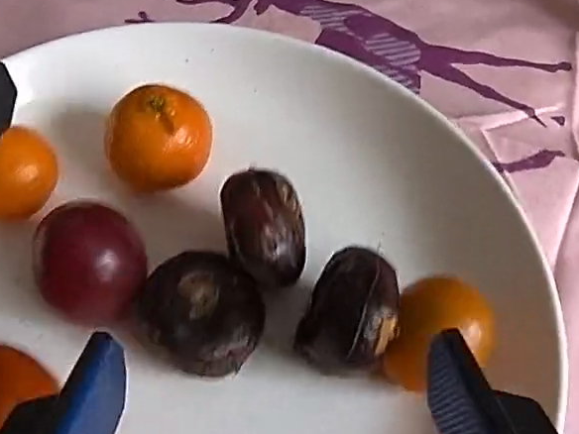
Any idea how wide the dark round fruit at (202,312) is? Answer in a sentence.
From the image, the width of the dark round fruit at (202,312) is estimated at 4.0 cm.
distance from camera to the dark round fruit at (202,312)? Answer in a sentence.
Seen from the camera, the dark round fruit at (202,312) lies at a depth of 18.2 cm.
